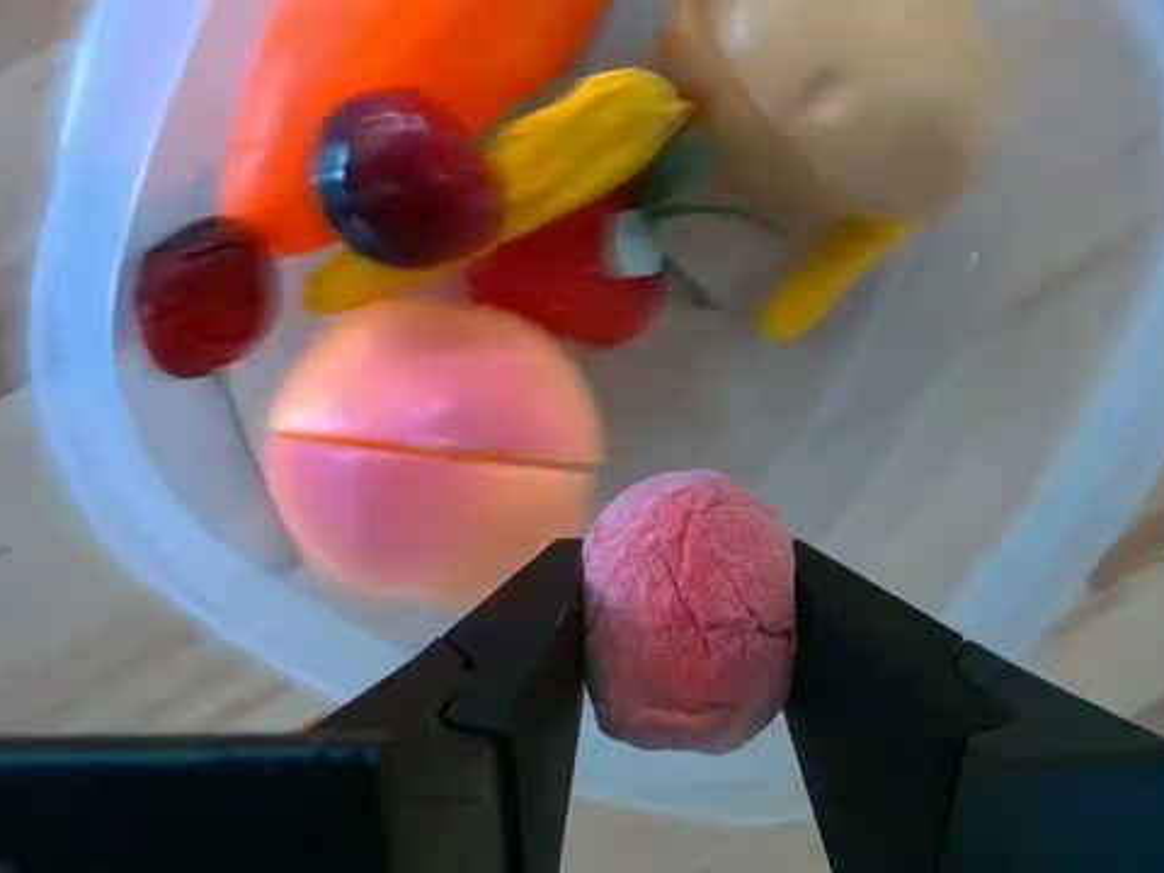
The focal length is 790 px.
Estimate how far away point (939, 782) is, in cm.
6.2
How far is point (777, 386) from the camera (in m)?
0.181
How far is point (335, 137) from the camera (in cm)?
10.4
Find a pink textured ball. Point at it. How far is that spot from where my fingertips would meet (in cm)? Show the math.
Where the fingertips would meet: at (692, 580), depth ≈ 11.0 cm
Pink textured ball: at (685, 605), depth ≈ 8.6 cm
Forward = object depth − fingertip depth = 8.6 − 11.0 = -2.4 cm
Right of the fingertips ≈ -0.3 cm
Down from the fingertips ≈ -0.1 cm
Distance = √(forward² + right² + down²) = √((-2.4)² + (-0.3)² + (-0.1)²) = 2.4 cm
